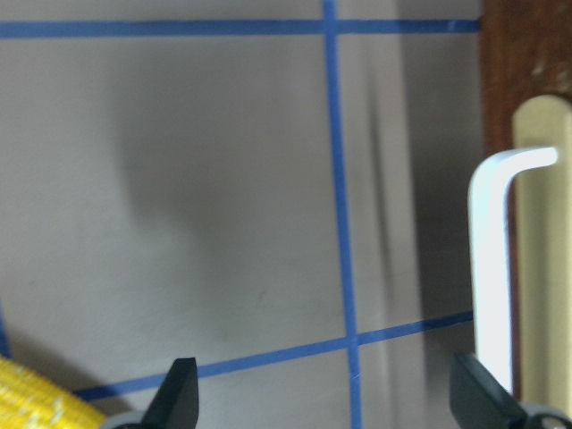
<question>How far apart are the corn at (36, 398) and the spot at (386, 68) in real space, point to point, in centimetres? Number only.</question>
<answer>33.3</answer>
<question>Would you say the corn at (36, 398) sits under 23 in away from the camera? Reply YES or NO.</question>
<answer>YES</answer>
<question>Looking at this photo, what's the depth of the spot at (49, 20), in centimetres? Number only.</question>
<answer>25.0</answer>
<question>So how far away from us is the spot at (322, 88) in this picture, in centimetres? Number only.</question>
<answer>30.4</answer>
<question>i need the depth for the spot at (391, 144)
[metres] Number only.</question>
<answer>0.328</answer>
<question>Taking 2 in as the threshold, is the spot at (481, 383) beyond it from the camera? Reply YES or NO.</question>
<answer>YES</answer>
